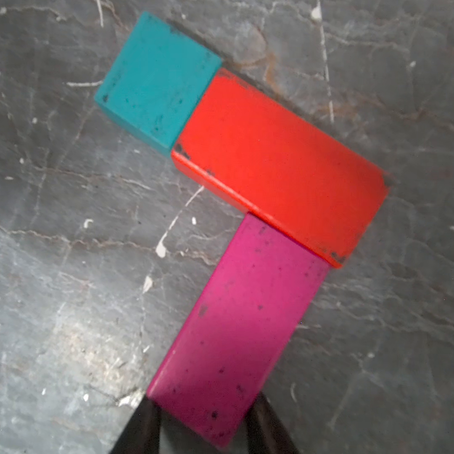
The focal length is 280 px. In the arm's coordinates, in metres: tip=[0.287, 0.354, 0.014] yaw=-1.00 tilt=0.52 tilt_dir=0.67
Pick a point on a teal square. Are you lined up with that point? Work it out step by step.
Teal square: pixel (157, 80)
Going straight down, the gripper lands at: (209, 404)
Gap right in the picture ≈ -0.015 m
Gap up in the picture ≈ 0.095 m
Picture right, in the arm's axes = (cos(yaw), sin(yaw)) = (cos(-1.00), sin(-1.00)) = (0.540, -0.841)
Picture up, in the arm's axes = (-sin(yaw), cos(yaw)) = (0.841, 0.540)
Move = gap right × picture right + gap up × picture up = -0.015 × (0.540, -0.841) + 0.095 × (0.841, 0.540) = (0.072, 0.064) m
Target = tip + move = (0.287, 0.354) + (0.072, 0.064) = (0.359, 0.418) m
Distance to move = √(0.072² + 0.064²) = 0.096 m
Lined up (within 0.02 m)? 0.096 ≥ 0.02, so no
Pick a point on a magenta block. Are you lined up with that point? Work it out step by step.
Magenta block: pixel (241, 323)
Going straight down, the gripper lands at: (209, 404)
Gap right in the picture ≈ 0.010 m
Gap up in the picture ≈ 0.028 m
Picture right, in the arm's axes = (cos(yaw), sin(yaw)) = (cos(-1.00), sin(-1.00)) = (0.540, -0.841)
Picture up, in the arm's axes = (-sin(yaw), cos(yaw)) = (0.841, 0.540)
Move = gap right × picture right + gap up × picture up = 0.010 × (0.540, -0.841) + 0.028 × (0.841, 0.540) = (0.029, 0.007) m
Target = tip + move = (0.287, 0.354) + (0.029, 0.007) = (0.316, 0.361) m
Distance to move = √(0.029² + 0.007²) = 0.030 m
Lined up (within 0.02 m)? 0.030 ≥ 0.02, so no
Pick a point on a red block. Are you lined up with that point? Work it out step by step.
Red block: pixel (281, 166)
Going straight down, the gripper lands at: (209, 404)
Gap right in the picture ≈ 0.022 m
Gap up in the picture ≈ 0.071 m
Picture right, in the arm's axes = (cos(yaw), sin(yaw)) = (cos(-1.00), sin(-1.00)) = (0.540, -0.841)
Picture up, in the arm's axes = (-sin(yaw), cos(yaw)) = (0.841, 0.540)
Move = gap right × picture right + gap up × picture up = 0.022 × (0.540, -0.841) + 0.071 × (0.841, 0.540) = (0.072, 0.020) m
Target = tip + move = (0.287, 0.354) + (0.072, 0.020) = (0.359, 0.374) m
Distance to move = √(0.072² + 0.020²) = 0.075 m
Lined up (within 0.02 m)? 0.075 ≥ 0.02, so no
